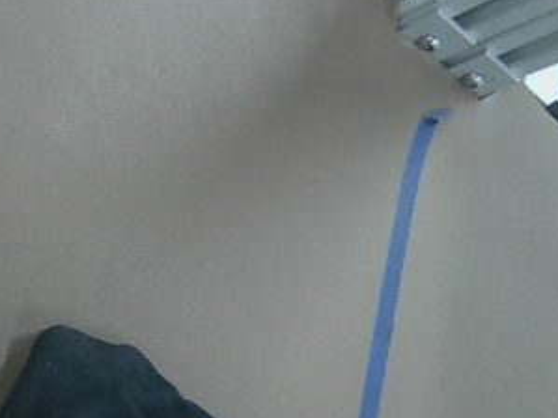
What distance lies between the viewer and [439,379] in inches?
14.75

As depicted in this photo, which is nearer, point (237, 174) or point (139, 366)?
point (139, 366)

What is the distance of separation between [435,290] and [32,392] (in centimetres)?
20.1

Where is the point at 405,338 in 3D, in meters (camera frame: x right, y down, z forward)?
(0.052, 0.054, 0.366)

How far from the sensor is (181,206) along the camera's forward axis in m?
0.30

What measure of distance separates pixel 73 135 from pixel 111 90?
23 millimetres

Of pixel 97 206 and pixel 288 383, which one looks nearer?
pixel 97 206

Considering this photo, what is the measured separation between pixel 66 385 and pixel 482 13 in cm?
24.0

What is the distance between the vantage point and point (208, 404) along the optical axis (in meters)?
0.29

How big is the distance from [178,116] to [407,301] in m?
0.13

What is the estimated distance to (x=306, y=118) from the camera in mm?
355

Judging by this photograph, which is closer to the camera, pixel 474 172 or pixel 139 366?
pixel 139 366

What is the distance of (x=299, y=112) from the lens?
1.157 feet

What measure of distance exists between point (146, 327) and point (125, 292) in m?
0.01

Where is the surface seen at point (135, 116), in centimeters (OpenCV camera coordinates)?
(-5.0, -3.2, 29.9)

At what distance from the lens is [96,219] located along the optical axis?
27.9 cm

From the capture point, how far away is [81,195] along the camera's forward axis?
0.28 m

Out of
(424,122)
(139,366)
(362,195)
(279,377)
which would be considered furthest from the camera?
(424,122)

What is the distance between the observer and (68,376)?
24.9cm

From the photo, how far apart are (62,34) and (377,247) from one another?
0.16 m

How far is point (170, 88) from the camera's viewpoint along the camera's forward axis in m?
0.31

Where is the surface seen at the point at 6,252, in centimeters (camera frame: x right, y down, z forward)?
(-8.2, 1.3, 25.5)

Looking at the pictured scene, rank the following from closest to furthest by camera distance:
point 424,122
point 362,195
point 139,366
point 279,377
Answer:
point 139,366, point 279,377, point 362,195, point 424,122
